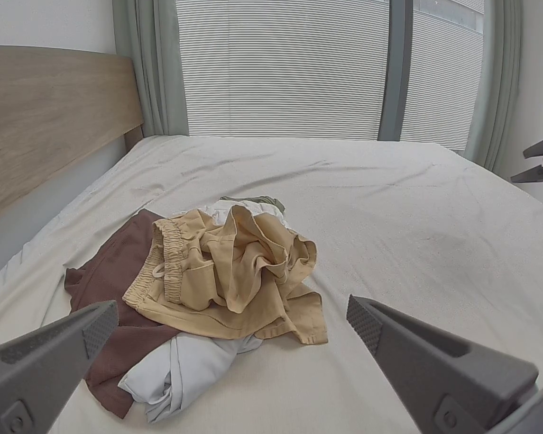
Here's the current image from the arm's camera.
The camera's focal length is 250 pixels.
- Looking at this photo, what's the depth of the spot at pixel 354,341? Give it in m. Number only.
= 0.371
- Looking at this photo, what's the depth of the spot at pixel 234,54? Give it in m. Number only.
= 1.227
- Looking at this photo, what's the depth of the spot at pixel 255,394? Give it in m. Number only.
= 0.290
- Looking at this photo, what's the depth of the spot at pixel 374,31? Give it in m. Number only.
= 1.264
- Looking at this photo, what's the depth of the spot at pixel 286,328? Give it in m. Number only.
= 0.361
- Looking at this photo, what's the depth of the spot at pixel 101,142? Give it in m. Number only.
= 0.796
